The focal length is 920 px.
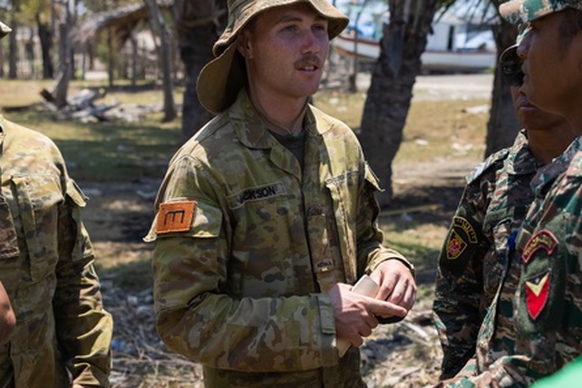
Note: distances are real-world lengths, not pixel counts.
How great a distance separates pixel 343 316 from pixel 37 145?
1302 mm

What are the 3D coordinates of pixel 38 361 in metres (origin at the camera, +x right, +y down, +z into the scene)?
(-0.84, 0.57, 3.25)

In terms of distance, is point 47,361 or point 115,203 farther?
point 115,203

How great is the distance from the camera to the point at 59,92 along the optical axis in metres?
25.1

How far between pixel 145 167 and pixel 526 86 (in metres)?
12.2

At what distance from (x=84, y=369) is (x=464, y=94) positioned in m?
23.2

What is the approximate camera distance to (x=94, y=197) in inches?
462

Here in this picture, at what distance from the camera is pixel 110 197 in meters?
11.8

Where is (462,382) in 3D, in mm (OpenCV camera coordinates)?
(403, 446, 2117)

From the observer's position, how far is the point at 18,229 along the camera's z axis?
3239 millimetres

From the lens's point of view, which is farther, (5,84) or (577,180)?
(5,84)

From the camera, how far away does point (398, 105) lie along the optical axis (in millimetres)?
9800

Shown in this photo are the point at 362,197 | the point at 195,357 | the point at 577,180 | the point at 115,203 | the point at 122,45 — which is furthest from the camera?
the point at 122,45

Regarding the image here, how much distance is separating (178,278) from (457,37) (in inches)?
1402

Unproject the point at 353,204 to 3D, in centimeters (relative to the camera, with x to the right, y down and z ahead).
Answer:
(22, 4, 323)

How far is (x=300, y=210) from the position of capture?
9.88 feet

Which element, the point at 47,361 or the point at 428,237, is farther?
the point at 428,237

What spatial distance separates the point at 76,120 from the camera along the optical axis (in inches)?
914

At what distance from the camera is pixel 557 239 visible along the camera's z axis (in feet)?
6.17

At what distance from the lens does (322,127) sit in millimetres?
3224

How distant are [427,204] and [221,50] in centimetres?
824

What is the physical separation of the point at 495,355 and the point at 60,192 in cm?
182

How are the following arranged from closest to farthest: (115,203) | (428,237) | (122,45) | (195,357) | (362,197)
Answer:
(195,357), (362,197), (428,237), (115,203), (122,45)
